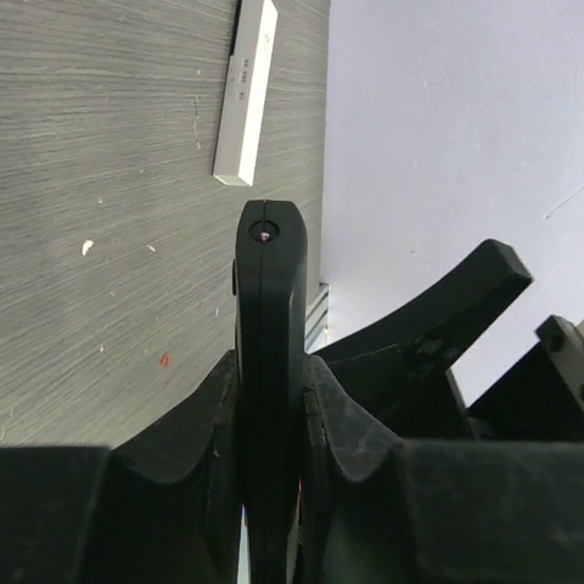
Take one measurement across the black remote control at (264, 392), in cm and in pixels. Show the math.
Actual size ~ 1.2 cm
Edges: (239, 392), (303, 392)
Apparent size = 303 - 239 = 64 px
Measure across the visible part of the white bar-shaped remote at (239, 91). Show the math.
Actual size ~ 3.4 cm
Edges: (224, 89), (265, 95)
Apparent size = sqrt((265 - 224)**2 + (95 - 89)**2) = 41 px
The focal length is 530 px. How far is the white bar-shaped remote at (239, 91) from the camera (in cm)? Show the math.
Depth = focal length * actual size / apparent size = 530 * 3.4 / 41 = 44.0 cm
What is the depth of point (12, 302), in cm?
24.4
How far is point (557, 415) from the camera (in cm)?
16.8
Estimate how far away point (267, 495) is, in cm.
10.4
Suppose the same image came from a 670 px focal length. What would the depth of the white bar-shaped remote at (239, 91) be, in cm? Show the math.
Depth = focal length * actual size / apparent size = 670 * 3.4 / 41 = 55.6 cm
